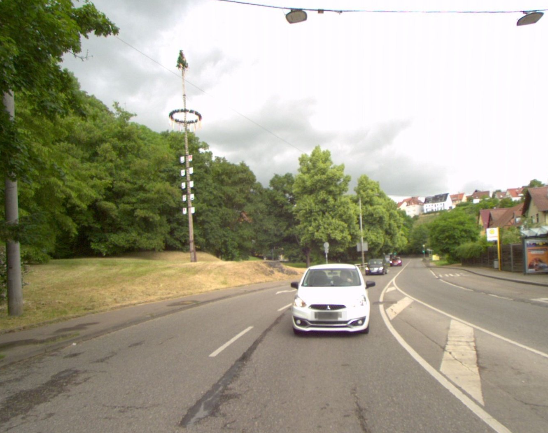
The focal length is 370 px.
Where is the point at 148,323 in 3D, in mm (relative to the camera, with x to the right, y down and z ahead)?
(-3503, 3036, 10469)

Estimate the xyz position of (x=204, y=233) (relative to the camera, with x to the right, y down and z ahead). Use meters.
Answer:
(-8.67, 2.25, 48.24)

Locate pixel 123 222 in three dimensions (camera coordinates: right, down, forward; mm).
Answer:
(-15040, 712, 38859)

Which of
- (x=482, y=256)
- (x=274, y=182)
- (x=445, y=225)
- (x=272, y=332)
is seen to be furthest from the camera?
(x=274, y=182)

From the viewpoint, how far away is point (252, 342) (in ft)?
25.4

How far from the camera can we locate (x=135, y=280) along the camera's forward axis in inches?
789

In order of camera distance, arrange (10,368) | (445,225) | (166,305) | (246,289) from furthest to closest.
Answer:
(445,225) > (246,289) > (166,305) > (10,368)

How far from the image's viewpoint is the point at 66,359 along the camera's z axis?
22.5 feet

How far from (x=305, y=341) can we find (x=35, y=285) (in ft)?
49.2

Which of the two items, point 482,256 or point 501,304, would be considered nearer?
point 501,304

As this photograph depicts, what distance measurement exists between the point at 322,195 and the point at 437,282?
22974mm

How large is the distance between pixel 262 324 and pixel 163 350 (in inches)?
132

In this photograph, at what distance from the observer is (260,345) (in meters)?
7.54

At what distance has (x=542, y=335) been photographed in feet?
23.8

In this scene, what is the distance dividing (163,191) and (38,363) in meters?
33.3

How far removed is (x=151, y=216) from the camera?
3907 centimetres

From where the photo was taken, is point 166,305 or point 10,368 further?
point 166,305

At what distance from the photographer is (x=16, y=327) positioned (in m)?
9.66

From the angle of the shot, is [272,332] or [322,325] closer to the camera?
[322,325]

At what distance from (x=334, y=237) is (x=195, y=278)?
23.2m

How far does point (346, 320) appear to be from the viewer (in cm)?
714

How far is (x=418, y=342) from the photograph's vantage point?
23.0ft

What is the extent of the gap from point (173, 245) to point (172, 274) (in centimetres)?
2449
